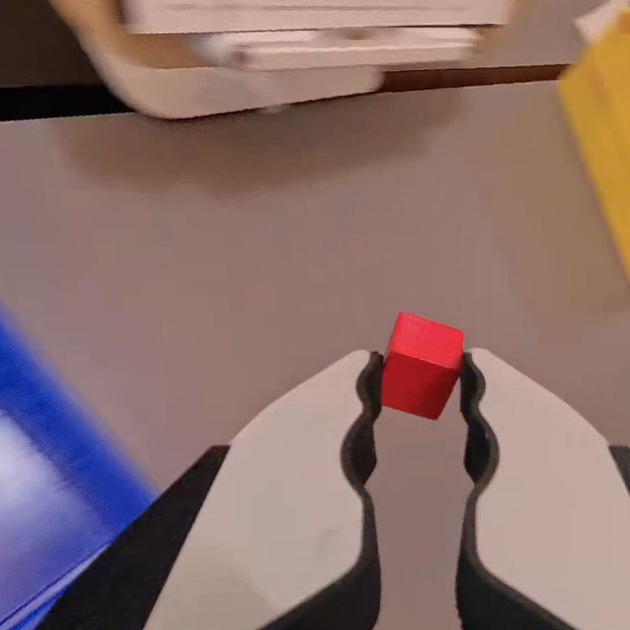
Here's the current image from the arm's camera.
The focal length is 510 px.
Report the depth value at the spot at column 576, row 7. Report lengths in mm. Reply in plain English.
In camera coordinates, the spot at column 576, row 7 has a depth of 721 mm.

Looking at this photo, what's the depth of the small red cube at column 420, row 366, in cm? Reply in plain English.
In camera coordinates, the small red cube at column 420, row 366 has a depth of 13.5 cm.

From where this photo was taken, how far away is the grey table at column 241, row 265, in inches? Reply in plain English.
The camera sees the grey table at column 241, row 265 at a depth of 14.9 in.

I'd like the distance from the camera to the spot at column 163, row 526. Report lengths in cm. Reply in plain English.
The spot at column 163, row 526 is at a depth of 7.9 cm.

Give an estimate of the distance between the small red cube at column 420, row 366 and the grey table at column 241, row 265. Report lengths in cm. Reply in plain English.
The estimated distance from the grey table at column 241, row 265 to the small red cube at column 420, row 366 is 25.8 cm.

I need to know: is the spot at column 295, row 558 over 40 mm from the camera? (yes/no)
yes

